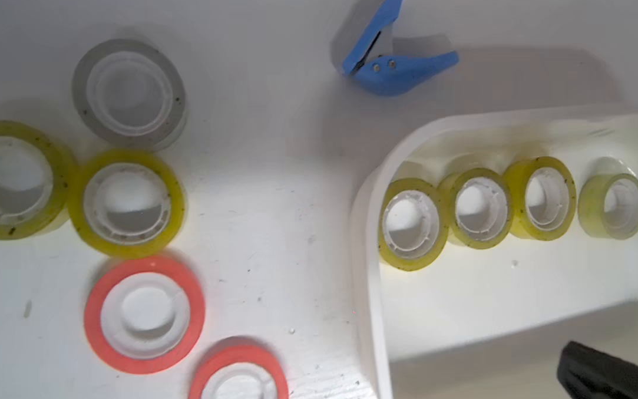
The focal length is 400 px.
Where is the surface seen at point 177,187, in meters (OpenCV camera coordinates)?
(-0.066, -0.005, 0.197)

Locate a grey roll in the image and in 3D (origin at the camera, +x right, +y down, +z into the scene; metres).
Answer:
(86, 88), at (-0.103, -0.046, 0.192)

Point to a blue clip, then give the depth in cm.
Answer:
(396, 69), 21.3 cm

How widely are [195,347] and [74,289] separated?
63 mm

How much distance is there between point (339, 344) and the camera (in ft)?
0.744

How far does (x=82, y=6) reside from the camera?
0.208 metres

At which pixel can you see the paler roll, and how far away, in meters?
[591, 207], 0.249 meters

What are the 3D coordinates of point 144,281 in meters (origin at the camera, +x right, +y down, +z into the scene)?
(-0.085, 0.038, 0.204)

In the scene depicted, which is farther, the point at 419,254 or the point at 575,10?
the point at 575,10

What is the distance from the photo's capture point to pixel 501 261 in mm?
248

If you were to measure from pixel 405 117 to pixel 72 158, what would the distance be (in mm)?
175

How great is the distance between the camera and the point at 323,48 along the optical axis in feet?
0.755

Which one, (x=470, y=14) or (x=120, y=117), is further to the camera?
(x=470, y=14)

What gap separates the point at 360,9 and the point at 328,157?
8.3 cm

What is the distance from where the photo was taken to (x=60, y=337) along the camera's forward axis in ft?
0.659

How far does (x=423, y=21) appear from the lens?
0.243m

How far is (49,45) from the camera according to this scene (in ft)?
0.671

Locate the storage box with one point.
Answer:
(371,301)

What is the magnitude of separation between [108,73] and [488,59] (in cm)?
21.6

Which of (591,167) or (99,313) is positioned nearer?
(99,313)

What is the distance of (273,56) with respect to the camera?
224 millimetres
